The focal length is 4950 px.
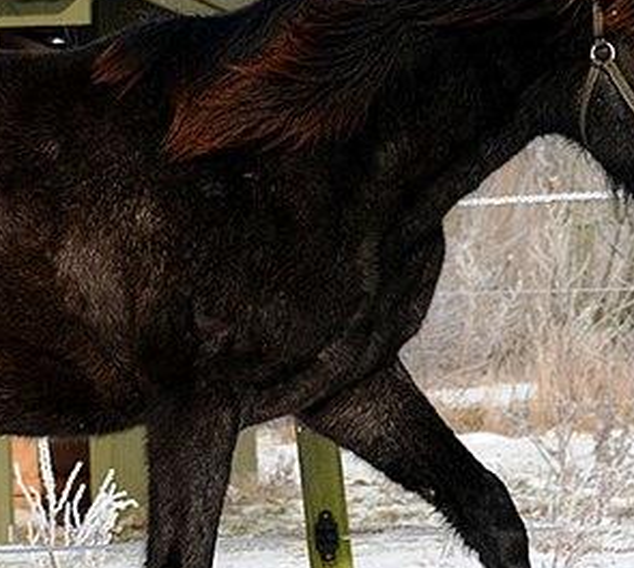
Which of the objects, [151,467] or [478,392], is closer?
[151,467]

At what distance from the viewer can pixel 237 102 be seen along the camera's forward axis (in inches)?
438

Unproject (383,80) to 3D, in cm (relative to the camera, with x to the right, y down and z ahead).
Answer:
(15, -46, 1124)

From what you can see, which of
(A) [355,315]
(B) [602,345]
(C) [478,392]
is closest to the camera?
(A) [355,315]

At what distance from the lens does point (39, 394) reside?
11.4 metres

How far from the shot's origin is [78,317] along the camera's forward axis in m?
11.3

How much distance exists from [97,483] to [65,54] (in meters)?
16.4

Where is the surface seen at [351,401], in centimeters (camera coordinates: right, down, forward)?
(8, 28, 1165)

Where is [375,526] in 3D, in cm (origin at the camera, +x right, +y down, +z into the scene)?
(34, 140, 2876)

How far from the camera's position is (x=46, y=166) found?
11.4 metres

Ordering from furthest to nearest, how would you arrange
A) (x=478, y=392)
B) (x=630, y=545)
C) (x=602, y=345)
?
(x=478, y=392), (x=602, y=345), (x=630, y=545)

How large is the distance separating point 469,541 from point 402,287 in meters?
0.75

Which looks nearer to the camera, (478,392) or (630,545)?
(630,545)

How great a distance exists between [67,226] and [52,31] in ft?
61.0

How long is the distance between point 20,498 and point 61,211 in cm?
2055

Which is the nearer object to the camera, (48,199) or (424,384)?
(48,199)

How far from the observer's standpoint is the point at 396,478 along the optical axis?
38.6 ft

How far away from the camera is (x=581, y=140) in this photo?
1132cm

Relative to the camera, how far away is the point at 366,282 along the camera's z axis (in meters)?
11.0

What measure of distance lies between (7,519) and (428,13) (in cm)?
1592

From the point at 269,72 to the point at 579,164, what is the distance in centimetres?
3937

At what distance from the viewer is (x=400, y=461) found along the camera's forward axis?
38.5 ft

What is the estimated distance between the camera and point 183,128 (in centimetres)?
1118
